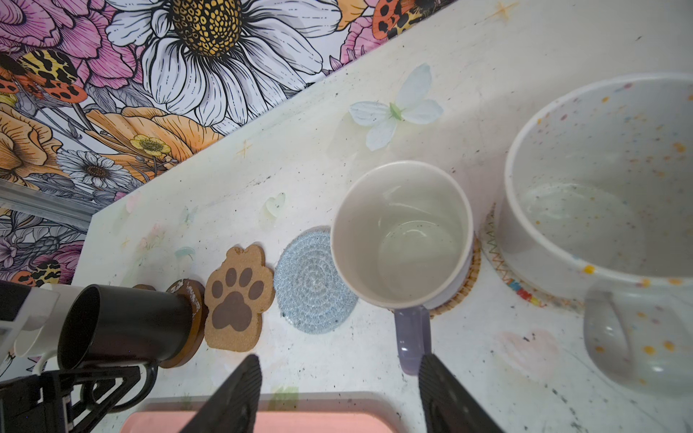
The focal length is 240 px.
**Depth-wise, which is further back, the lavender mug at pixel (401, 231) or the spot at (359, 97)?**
The spot at (359, 97) is the farther one.

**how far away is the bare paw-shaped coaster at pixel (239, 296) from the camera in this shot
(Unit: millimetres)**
Looks like 301 millimetres.

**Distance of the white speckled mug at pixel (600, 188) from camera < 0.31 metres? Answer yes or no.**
yes

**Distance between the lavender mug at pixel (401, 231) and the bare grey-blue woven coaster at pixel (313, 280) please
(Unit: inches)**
I get 4.2 inches.

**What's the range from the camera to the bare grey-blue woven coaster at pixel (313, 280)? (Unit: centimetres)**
Estimated at 26.2 centimetres.

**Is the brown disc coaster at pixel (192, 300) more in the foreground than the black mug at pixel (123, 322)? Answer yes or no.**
no

